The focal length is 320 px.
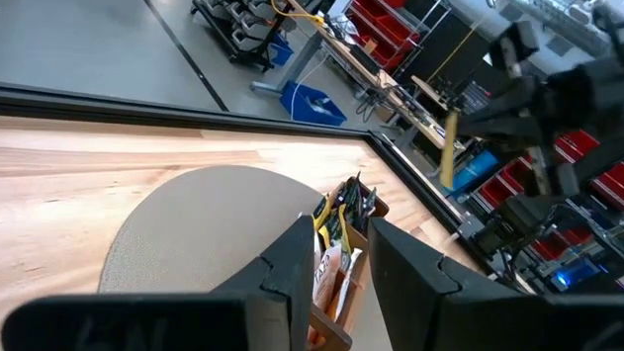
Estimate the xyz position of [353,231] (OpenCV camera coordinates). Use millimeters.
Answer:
(48, 65, 370)

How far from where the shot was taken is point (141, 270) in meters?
0.240

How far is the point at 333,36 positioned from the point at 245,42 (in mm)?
951

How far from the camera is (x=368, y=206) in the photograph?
40.2 centimetres

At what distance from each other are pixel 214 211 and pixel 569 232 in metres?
4.199

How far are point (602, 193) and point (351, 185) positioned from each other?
13.591 ft

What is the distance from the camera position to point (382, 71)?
8.021ft

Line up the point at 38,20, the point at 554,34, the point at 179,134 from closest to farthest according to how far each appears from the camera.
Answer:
1. the point at 179,134
2. the point at 38,20
3. the point at 554,34

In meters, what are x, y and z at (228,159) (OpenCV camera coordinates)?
(-0.105, -0.020, 0.407)

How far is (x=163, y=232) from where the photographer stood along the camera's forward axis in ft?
0.903

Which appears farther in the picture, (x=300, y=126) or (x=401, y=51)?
(x=401, y=51)

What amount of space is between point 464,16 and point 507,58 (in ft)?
16.011

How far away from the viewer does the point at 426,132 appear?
6.583 feet

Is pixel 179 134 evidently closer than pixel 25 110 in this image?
No

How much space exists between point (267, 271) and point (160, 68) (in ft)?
7.999

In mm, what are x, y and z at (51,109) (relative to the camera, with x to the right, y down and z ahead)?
(-235, -60, 288)

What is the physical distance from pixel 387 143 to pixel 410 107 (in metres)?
1.460

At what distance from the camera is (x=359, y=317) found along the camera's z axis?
0.345 meters

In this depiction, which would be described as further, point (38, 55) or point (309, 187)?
point (38, 55)

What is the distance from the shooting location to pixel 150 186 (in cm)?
30.3

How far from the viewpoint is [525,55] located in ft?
1.072

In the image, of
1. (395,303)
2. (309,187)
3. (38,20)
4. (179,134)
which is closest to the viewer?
(395,303)

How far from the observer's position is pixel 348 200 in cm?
38.5
